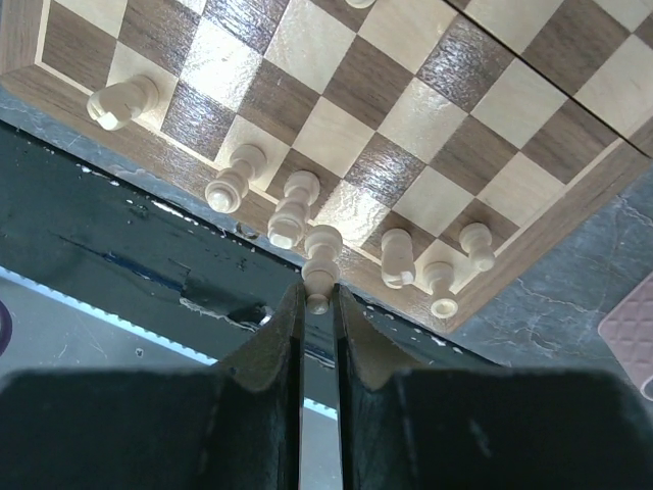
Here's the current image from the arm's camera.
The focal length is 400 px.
The spot at (65, 350) is at a depth of 339 millimetres.
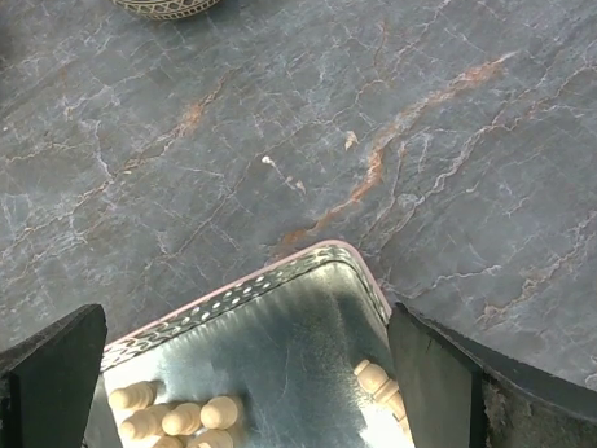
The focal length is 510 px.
The spot at (268, 360) is at a depth of 259 millimetres.
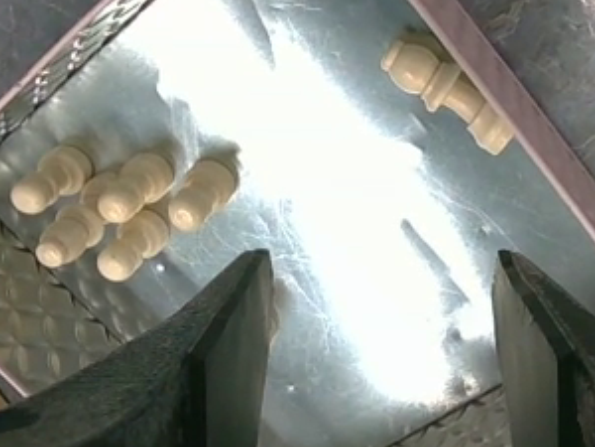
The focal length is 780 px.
The spot at (453, 336) is at a depth of 264 millimetres.
